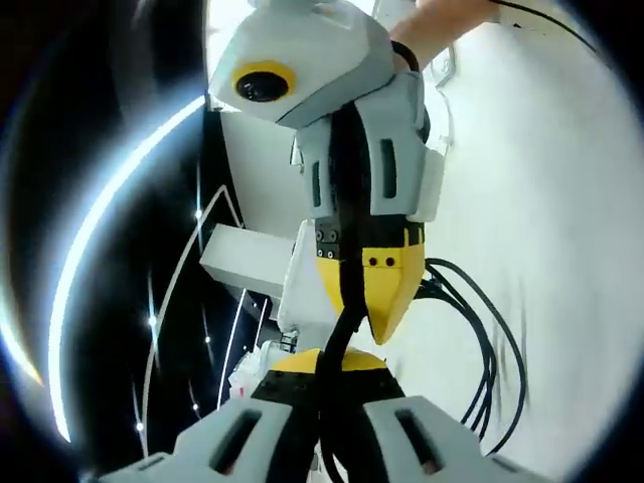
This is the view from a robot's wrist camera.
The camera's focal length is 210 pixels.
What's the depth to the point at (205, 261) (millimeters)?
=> 2809
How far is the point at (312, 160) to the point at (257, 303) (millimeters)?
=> 5889
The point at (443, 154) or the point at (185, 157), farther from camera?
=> point at (185, 157)
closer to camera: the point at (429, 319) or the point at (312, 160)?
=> point at (312, 160)
